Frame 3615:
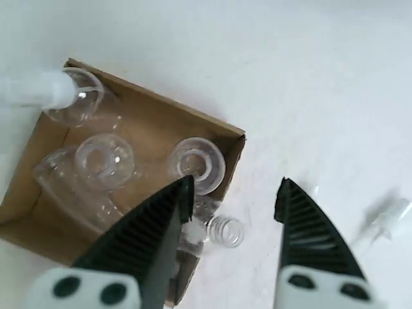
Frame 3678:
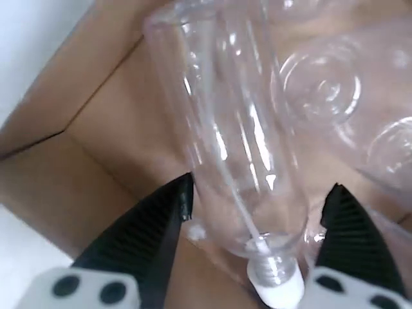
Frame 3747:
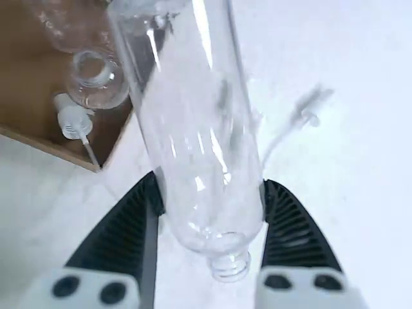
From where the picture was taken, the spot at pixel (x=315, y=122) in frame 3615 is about 320mm away.
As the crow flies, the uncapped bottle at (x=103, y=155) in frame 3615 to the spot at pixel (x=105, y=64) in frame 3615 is 101mm.
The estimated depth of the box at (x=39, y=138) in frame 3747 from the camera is 266mm.
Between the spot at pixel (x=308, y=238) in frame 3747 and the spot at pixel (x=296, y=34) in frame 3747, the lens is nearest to the spot at pixel (x=308, y=238) in frame 3747.
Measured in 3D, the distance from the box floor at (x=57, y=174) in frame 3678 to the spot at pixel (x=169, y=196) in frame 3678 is 48mm.
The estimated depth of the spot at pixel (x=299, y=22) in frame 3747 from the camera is 352mm.
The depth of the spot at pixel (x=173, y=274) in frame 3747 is 291mm.
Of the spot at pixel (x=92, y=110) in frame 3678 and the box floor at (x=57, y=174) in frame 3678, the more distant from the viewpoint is the spot at pixel (x=92, y=110) in frame 3678.
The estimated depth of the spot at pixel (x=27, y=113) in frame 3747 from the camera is 268mm.
